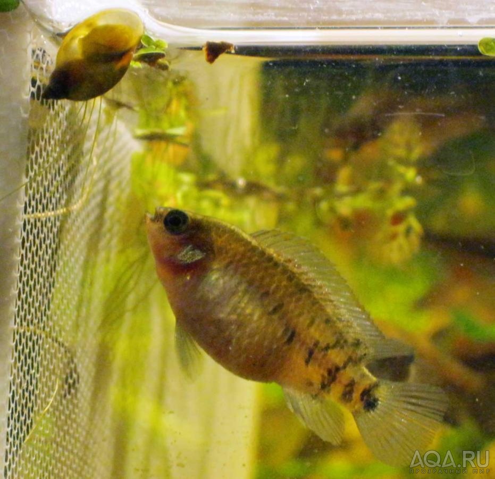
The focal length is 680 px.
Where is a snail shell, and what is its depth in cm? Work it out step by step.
Pixel: (94, 55)
Endpoints: (48, 99), (135, 14)
Apparent size = √((135 − 48)² + (99 − 14)²) = 122 px
Real size ≈ 1.4 cm
Distance = focal length × real size ÷ apparent size = 680 × 1.4 ÷ 122 = 7.8 cm
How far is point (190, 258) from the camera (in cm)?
7.9
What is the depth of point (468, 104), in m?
0.110
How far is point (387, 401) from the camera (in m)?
0.081
